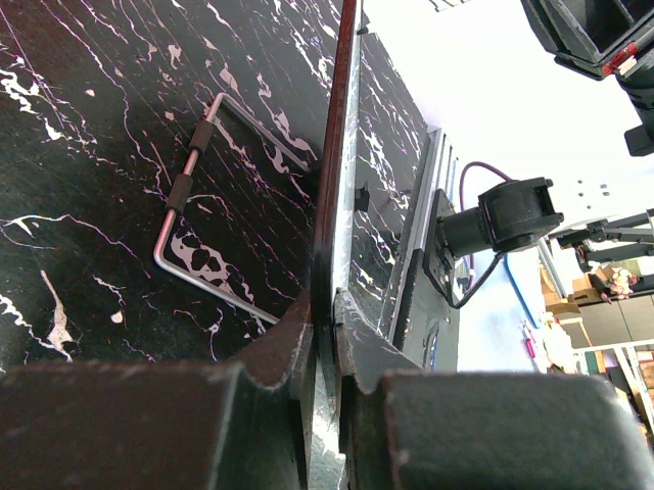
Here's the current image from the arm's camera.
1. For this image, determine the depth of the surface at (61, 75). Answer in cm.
I'd estimate 20.8 centimetres.
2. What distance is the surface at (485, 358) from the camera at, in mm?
Its depth is about 600 millimetres.
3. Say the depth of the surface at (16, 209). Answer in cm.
I'd estimate 17.4 centimetres.
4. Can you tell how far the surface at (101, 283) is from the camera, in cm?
It's roughly 19.4 centimetres from the lens.
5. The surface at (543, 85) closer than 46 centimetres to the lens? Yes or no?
no
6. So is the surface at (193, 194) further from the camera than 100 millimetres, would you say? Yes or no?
yes
